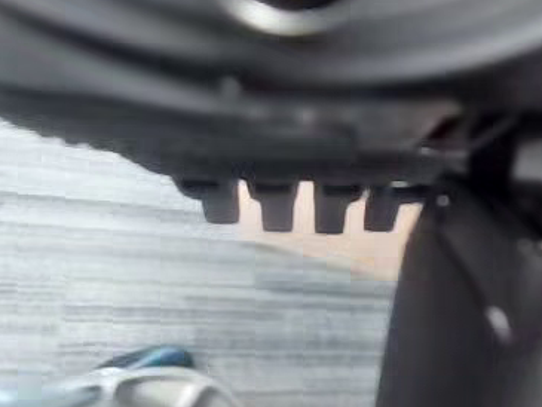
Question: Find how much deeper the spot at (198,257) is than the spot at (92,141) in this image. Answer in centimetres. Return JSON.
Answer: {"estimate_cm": 55.0}

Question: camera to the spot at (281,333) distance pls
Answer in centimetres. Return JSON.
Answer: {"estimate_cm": 61.6}

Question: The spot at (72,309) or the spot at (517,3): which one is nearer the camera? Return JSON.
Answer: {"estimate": "spot at (517,3)"}

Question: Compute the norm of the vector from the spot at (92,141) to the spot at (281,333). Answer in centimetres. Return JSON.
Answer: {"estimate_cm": 58.3}

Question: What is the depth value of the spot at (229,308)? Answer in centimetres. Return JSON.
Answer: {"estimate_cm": 60.9}

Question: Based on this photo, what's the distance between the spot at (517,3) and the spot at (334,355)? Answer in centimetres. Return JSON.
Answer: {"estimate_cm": 63.4}

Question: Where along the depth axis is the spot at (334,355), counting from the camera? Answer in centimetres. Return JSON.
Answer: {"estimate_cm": 62.3}

